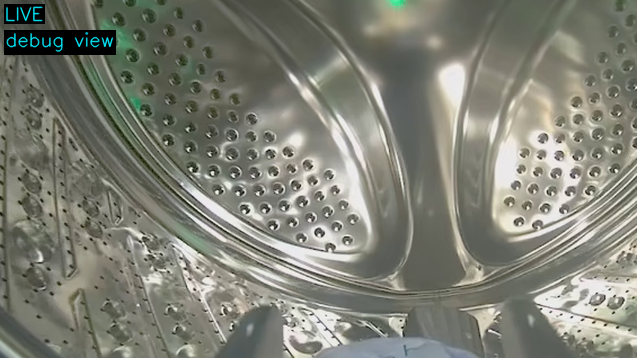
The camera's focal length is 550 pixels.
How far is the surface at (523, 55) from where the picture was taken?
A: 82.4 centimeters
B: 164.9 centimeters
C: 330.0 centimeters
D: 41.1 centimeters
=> D
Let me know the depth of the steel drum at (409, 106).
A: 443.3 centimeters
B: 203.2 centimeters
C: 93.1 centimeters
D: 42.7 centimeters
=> D
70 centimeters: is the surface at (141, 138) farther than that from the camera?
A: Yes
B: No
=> B
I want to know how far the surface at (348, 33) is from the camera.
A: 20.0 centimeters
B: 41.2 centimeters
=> B
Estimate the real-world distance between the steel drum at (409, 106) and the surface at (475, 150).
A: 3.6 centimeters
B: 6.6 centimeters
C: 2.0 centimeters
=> B
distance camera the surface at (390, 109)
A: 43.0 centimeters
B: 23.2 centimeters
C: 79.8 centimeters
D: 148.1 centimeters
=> A
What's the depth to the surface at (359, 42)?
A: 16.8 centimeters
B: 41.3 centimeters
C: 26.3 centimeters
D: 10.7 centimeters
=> B
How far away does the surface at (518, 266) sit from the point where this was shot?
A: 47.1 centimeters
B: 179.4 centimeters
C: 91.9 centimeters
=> A
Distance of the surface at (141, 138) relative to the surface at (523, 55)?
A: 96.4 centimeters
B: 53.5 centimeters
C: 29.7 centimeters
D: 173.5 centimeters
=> C
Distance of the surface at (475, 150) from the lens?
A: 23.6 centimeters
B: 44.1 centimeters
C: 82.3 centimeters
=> B
